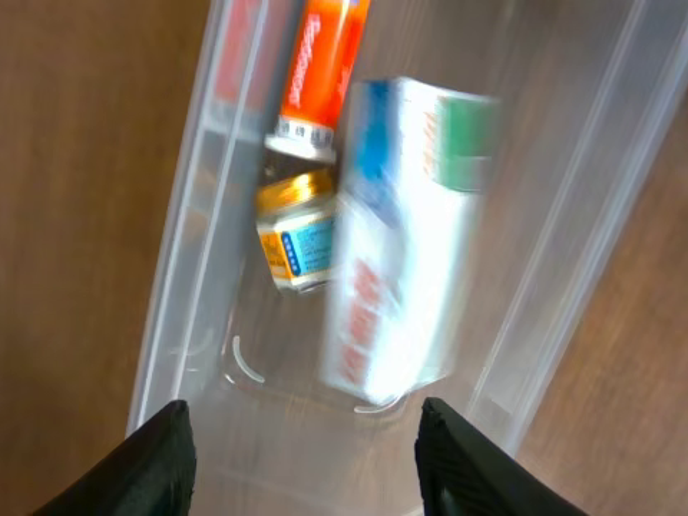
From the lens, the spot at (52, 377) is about 277 mm away.
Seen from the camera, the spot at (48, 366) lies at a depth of 276 mm.
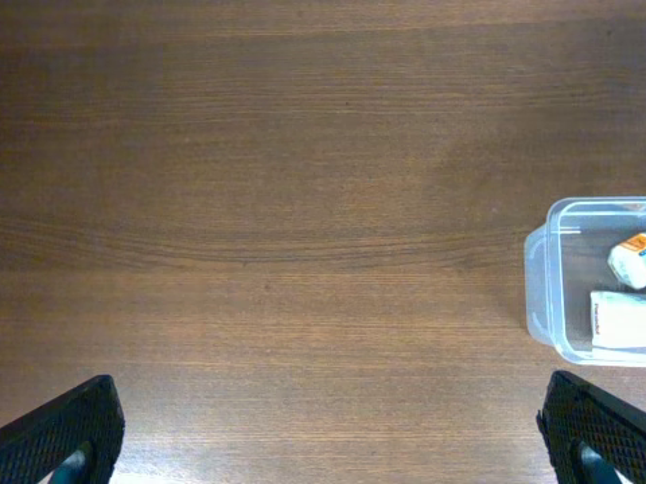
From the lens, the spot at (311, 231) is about 473 mm away.
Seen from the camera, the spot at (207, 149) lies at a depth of 504 mm.
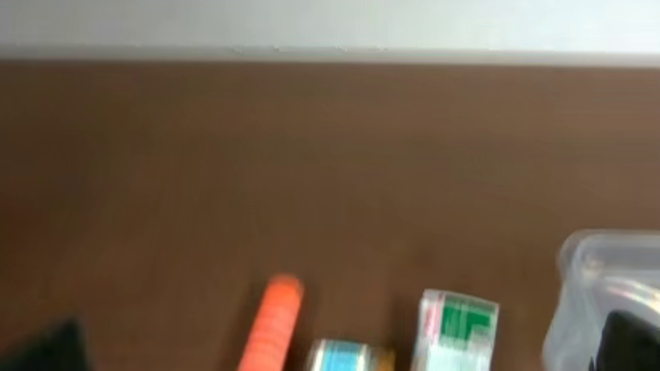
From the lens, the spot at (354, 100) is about 587 mm away.
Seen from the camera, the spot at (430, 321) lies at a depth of 347 mm.
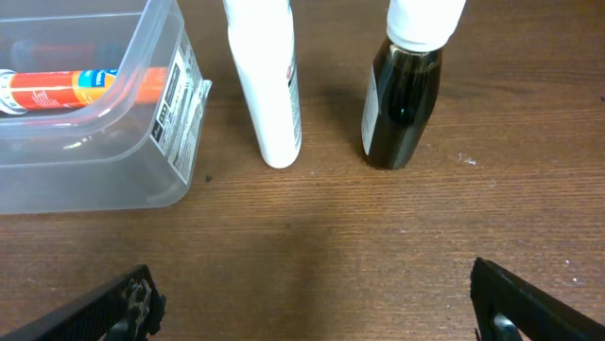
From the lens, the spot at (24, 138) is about 125 mm away.
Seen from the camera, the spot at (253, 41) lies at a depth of 132 mm.
